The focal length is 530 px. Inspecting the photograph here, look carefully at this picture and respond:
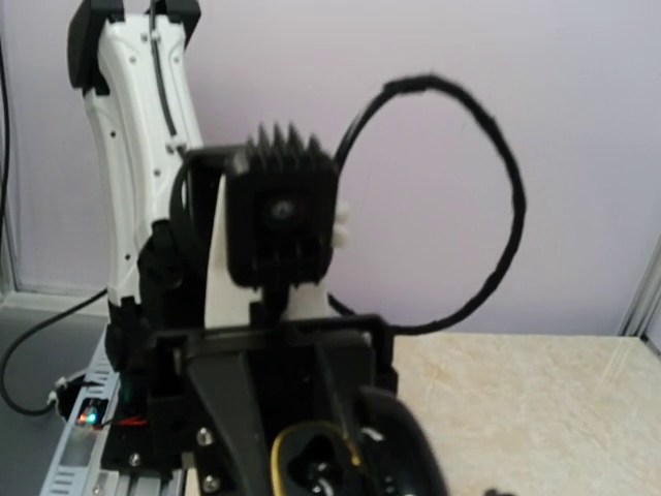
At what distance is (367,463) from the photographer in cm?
13.0

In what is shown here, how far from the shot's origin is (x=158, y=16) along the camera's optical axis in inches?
14.86

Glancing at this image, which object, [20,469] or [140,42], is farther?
[20,469]

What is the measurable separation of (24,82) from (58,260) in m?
0.254

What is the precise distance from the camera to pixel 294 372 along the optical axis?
190 millimetres

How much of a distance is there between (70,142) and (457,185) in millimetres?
516

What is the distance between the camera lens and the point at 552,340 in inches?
30.55

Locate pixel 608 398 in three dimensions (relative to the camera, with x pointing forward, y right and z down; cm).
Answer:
(66.1, 39.2, 20.7)

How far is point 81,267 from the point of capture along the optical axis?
71.2 centimetres

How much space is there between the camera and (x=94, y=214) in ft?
2.224

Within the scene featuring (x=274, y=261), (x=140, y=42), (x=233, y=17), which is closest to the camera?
(x=274, y=261)

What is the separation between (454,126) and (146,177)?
454 mm

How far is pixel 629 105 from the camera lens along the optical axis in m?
0.680

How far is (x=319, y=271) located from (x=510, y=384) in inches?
22.72

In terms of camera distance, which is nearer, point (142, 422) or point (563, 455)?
point (142, 422)

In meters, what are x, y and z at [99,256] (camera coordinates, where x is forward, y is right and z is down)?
(0.708, -0.318, 0.012)

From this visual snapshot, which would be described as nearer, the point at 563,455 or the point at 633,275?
the point at 563,455

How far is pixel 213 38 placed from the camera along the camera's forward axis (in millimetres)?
591

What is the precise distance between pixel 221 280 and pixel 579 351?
2.358 feet

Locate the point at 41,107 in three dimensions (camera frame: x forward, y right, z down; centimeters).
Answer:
(60.3, -35.6, -17.6)

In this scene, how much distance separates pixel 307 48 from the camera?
609mm

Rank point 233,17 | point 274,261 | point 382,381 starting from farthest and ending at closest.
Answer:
point 233,17, point 382,381, point 274,261
